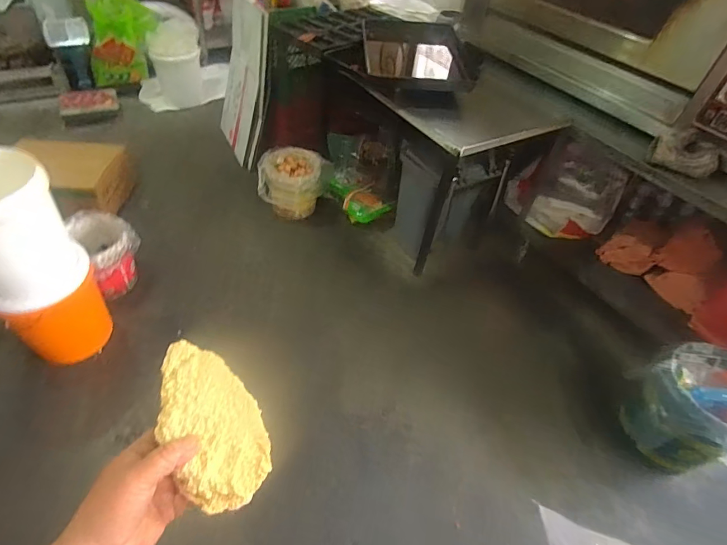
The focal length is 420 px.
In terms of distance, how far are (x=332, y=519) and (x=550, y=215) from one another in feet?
4.907

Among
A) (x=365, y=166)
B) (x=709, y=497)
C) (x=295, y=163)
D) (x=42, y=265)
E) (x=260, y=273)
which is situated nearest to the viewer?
(x=42, y=265)

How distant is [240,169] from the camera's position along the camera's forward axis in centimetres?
251.1

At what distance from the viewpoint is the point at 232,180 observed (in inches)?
96.03

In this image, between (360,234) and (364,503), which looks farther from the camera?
(360,234)

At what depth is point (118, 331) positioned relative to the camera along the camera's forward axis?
5.214 feet

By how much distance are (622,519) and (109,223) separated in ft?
6.905

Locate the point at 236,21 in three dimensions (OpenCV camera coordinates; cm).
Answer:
(-73.0, -143.0, 234.1)

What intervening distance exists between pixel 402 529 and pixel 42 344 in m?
1.262

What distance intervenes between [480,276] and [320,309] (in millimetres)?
760

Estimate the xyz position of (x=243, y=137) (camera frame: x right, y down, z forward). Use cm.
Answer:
(-70.0, -78.4, 238.2)

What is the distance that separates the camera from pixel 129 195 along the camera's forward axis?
2.201 meters

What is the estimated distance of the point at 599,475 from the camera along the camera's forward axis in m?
1.447

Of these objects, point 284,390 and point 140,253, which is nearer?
point 284,390

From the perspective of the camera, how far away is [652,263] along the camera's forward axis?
5.914ft

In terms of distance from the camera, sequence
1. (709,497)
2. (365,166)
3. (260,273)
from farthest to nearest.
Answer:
1. (365,166)
2. (260,273)
3. (709,497)

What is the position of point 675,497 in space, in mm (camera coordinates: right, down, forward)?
(989, 719, 1412)

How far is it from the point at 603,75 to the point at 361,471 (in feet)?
5.509

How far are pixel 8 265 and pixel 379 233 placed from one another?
148.0 centimetres

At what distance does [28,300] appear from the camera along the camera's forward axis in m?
1.198

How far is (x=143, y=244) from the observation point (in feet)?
6.417

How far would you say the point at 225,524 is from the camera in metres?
1.168
